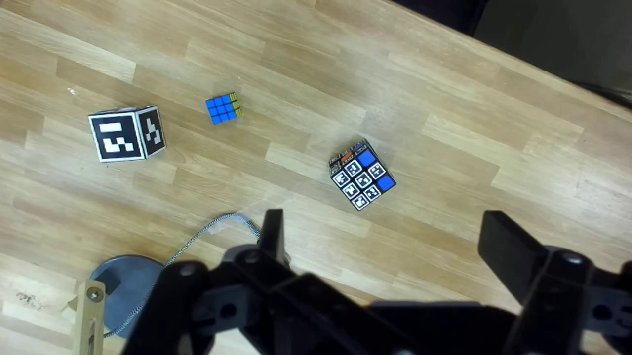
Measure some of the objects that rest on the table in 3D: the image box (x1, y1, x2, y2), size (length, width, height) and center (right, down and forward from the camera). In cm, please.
- black and white marker cube: [88, 105, 166, 162], [5.8, 5.6, 5.8], [-21.4, -5.5, 42.6] cm
- blue Rubik's cube: [206, 92, 242, 125], [3.1, 2.9, 2.9], [-10.7, -8.3, 42.9] cm

